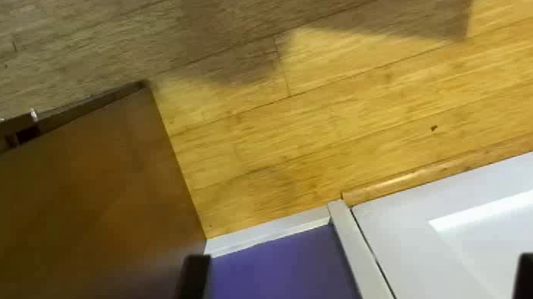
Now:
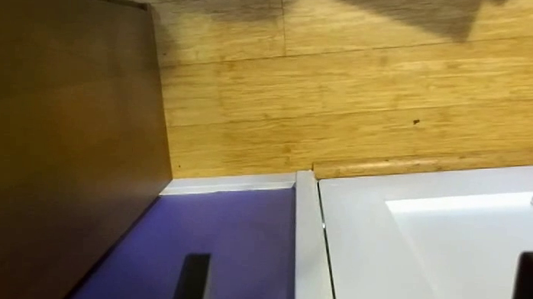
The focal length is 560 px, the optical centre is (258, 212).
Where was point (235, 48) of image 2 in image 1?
[239, 100]
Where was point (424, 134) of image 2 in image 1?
[445, 138]
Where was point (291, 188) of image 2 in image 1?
[328, 224]
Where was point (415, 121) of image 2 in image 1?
[432, 128]
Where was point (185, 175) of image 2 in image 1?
[218, 233]
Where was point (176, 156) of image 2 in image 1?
[205, 217]
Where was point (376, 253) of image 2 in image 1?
[445, 291]
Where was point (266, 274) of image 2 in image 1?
out of view
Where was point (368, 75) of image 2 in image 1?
[376, 95]
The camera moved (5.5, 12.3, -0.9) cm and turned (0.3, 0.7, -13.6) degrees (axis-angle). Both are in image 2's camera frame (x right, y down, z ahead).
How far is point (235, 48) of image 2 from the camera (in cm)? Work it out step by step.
Same point in image 1: (239, 100)
Lens distortion: small
Corrected for the turn = (239, 100) rotated by (-0.3, -0.7, 13.6) degrees = (259, 101)
Parallax in y = 101 - 48 = 53 px
Pixels from centre = 101 - 212 = -111 px
Depth = (focal length * move down - pixels from centre * move ahead) / parallax = (560 * 12.3 - (-111) * (-0.9)) / 53 = (6888 - 99.9) / 53 = 6788.1 / 53 = 128.1 cm
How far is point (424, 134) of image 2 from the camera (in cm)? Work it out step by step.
Same point in image 1: (445, 138)
Lens distortion: small
Corrected for the turn = (445, 138) rotated by (-0.3, -0.7, 13.6) degrees = (449, 186)
Parallax in y = 186 - 134 = 52 px
Pixels from centre = 186 - 212 = -26 px
Depth = (focal length * move down - pixels from centre * move ahead) / parallax = (560 * 12.3 - (-26) * (-0.9)) / 52 = (6888 - 23.4) / 52 = 6864.6 / 52 = 132.0 cm
